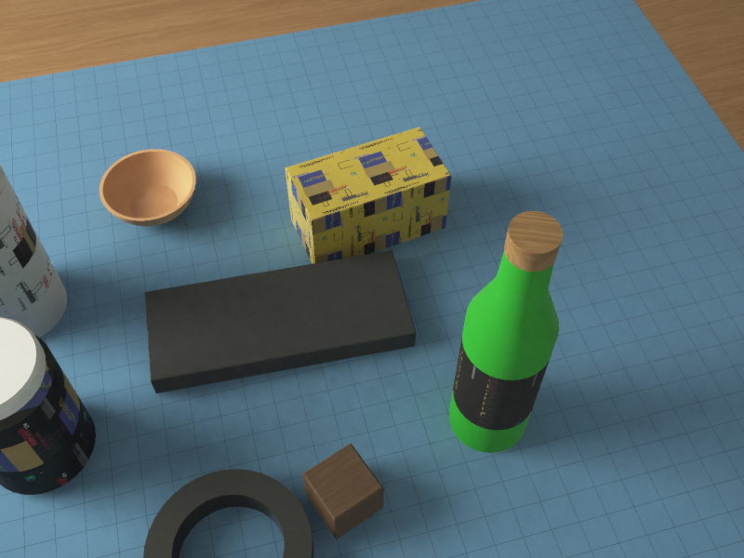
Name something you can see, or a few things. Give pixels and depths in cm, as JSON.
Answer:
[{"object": "cube", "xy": [343, 490], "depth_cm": 57.4}, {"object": "box", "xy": [368, 196], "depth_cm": 68.7}]

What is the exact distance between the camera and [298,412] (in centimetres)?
65.3

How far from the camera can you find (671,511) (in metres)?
0.608

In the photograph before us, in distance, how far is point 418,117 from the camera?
84.1 centimetres

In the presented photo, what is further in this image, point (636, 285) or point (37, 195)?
point (37, 195)

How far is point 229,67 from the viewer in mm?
884

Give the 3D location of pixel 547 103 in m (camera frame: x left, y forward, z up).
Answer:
(-0.179, 0.853, 0.179)

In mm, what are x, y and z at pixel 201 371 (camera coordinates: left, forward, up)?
(132, 649, -72)

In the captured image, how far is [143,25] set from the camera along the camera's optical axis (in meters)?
1.876

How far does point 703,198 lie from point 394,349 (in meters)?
0.333

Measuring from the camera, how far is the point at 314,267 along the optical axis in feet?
2.317

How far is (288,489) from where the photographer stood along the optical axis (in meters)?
0.592

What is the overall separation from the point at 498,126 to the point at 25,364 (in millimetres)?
504

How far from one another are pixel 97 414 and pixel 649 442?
0.426 meters

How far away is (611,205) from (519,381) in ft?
0.972

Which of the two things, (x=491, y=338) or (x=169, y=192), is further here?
(x=169, y=192)

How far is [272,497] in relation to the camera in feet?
1.932

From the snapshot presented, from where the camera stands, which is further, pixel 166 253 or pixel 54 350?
pixel 166 253
